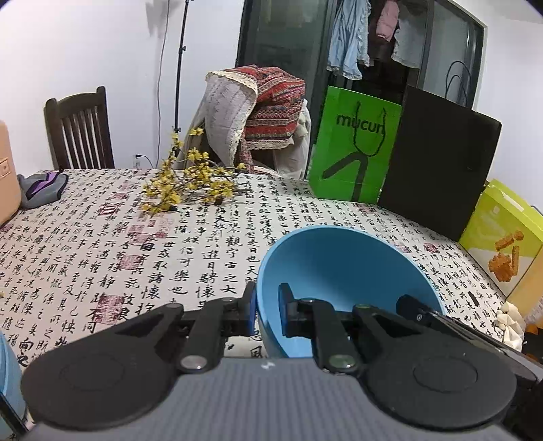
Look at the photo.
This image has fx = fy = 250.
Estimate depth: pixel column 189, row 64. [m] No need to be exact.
about 1.44m
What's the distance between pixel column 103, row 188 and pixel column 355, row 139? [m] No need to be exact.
about 0.64m
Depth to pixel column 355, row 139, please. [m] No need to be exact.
about 0.55m
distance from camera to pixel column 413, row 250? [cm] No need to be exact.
about 49cm
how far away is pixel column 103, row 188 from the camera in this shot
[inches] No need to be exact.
about 21in
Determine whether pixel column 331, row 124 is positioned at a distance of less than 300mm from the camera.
nope
